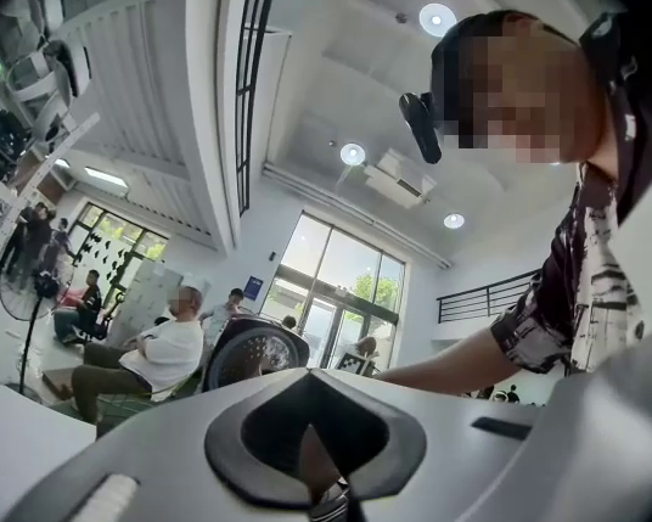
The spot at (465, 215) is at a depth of 499.6 centimetres.
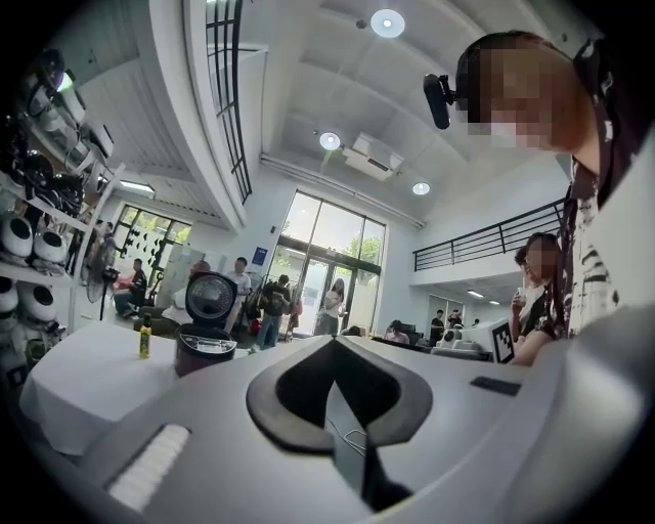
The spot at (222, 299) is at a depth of 73.6 centimetres.
